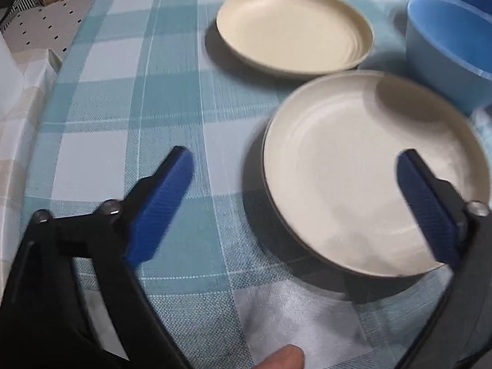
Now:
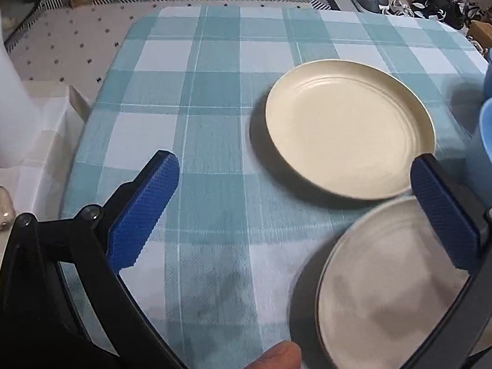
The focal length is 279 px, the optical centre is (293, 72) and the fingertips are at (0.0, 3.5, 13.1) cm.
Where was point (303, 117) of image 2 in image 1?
[251, 24]
